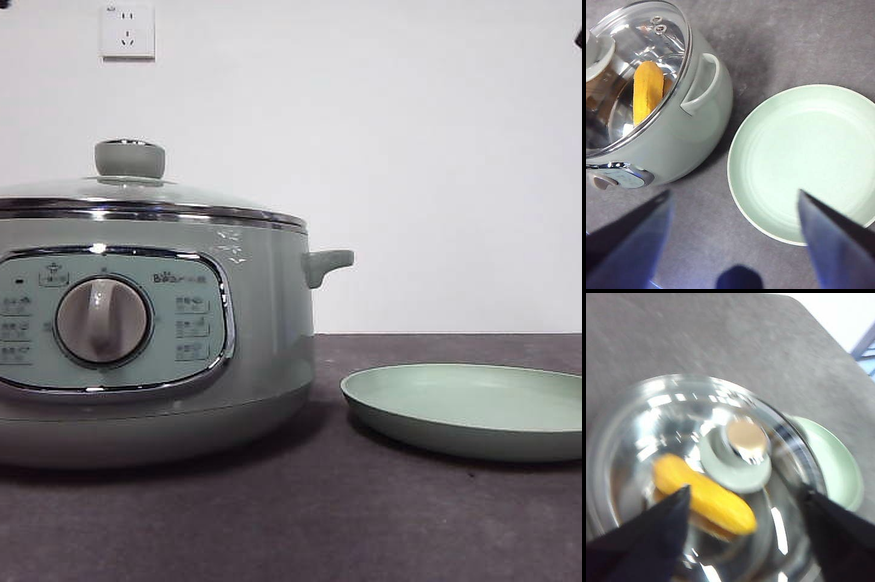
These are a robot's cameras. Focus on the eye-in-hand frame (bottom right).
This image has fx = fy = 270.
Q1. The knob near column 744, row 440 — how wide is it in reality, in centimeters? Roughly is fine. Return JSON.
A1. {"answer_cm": 4}

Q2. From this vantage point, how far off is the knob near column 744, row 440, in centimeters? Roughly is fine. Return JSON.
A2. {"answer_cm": 23}

